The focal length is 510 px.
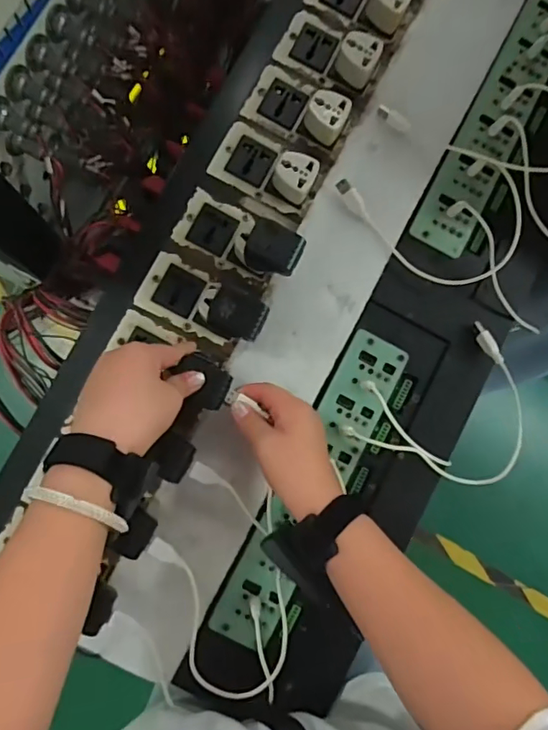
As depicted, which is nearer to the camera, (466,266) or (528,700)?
(528,700)

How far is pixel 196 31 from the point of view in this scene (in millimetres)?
617

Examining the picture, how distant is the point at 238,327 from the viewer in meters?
0.450

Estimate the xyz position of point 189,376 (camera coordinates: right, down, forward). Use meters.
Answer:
(-0.071, 0.010, 0.434)

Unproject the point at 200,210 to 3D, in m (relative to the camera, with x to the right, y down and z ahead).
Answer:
(-0.073, -0.154, 0.508)

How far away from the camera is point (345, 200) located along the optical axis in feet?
1.658

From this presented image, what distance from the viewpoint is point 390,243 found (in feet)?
1.683

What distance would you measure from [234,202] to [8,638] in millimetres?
404

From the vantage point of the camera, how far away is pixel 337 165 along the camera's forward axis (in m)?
0.514

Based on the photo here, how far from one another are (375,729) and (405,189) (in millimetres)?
501

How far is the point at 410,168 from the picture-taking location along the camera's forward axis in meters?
0.530

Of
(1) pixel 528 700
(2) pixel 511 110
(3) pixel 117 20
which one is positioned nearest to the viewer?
(1) pixel 528 700

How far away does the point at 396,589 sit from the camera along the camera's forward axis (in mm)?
374

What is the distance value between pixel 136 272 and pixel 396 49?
360 mm

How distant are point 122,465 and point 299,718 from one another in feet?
0.835

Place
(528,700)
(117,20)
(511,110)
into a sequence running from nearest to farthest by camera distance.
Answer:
(528,700), (117,20), (511,110)

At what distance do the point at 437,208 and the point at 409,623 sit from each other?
0.393 meters

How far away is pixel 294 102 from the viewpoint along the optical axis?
0.526 meters

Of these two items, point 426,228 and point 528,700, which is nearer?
point 528,700

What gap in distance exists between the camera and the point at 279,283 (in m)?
0.501

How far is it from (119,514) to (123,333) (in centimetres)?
20.2

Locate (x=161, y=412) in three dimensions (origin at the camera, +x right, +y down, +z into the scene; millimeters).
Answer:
(-83, 35, 379)

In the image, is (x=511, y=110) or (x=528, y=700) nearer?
(x=528, y=700)
